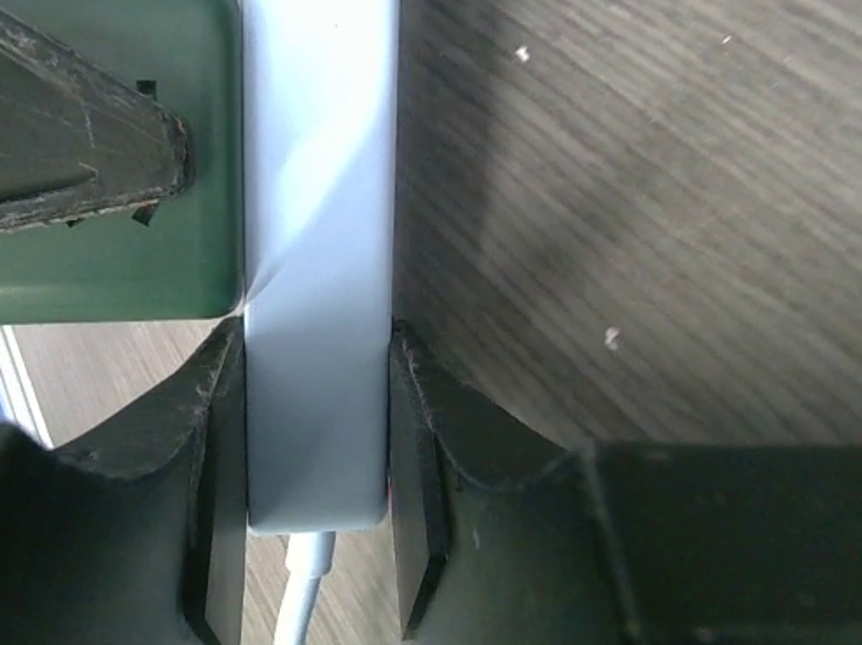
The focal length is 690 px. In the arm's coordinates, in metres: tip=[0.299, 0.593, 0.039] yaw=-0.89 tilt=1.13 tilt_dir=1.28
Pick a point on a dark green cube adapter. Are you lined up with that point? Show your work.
Dark green cube adapter: pixel (166, 35)
Going straight down, the gripper lands at: (395, 328)
Gap right in the image ~ 0.013 m, ignoring height (the point only appears left of the landing spot because of the viewpoint)
Gap up in the image ~ 0.055 m
Image right, in the arm's axes = (cos(yaw), sin(yaw)) = (cos(-0.89), sin(-0.89)) = (0.629, -0.777)
Image up, in the arm's axes = (-sin(yaw), cos(yaw)) = (0.777, 0.629)
Move = gap right * image right + gap up * image up = 0.013 * (0.629, -0.777) + 0.055 * (0.777, 0.629) = (0.051, 0.024) m
Goal = tip + move = (0.299, 0.593) + (0.051, 0.024) = (0.350, 0.617) m
Distance to move = sqrt(0.051**2 + 0.024**2) = 0.056 m
Lined up (within 0.02 m)? 0.056 >= 0.02, so no
